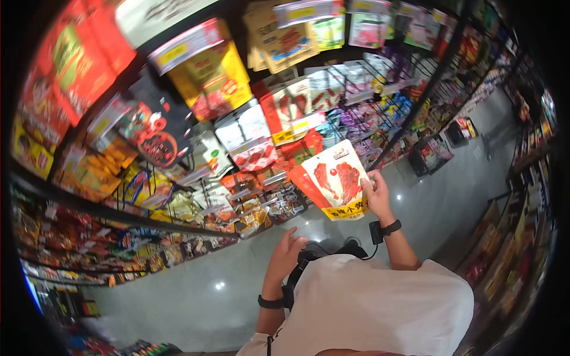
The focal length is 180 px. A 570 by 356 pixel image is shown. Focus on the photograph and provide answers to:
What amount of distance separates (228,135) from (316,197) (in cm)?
33.2

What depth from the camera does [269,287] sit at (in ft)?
1.225

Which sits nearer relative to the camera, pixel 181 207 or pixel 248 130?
pixel 248 130

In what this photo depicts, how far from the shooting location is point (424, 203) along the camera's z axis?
4.304 feet

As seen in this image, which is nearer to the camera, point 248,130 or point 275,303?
point 275,303

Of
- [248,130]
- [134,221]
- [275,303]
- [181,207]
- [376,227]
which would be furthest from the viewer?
[134,221]

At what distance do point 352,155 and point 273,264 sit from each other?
12.99 inches

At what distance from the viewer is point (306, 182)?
1.673 ft

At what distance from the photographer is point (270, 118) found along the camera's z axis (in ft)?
2.014

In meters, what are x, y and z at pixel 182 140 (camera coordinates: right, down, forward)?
(-0.235, -0.083, 0.362)

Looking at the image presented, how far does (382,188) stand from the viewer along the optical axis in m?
0.435

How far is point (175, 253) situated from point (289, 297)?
1.378 m

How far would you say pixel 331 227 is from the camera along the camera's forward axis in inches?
57.36

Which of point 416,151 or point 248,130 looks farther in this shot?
point 416,151

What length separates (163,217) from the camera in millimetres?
781

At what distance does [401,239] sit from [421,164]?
129.2 cm

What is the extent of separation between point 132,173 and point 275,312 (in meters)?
0.686

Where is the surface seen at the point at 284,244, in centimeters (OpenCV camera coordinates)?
(-0.2, 17.0, 44.2)

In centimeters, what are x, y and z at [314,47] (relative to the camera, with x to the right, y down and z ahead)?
(7.6, -34.0, 38.4)

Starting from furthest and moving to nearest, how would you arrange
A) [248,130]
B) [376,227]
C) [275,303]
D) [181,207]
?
[181,207], [248,130], [376,227], [275,303]

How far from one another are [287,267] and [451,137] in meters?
2.089

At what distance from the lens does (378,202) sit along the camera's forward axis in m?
0.436

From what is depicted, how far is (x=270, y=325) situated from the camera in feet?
1.133
